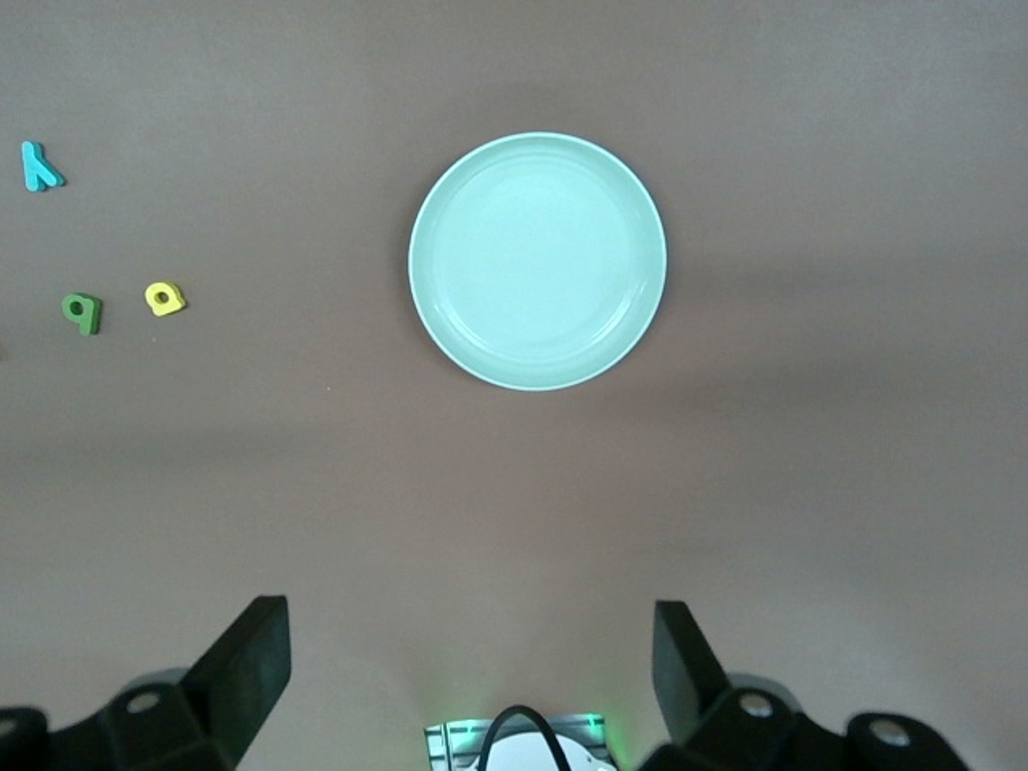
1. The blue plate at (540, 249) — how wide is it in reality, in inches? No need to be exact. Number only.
8
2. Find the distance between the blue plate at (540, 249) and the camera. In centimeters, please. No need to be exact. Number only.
49
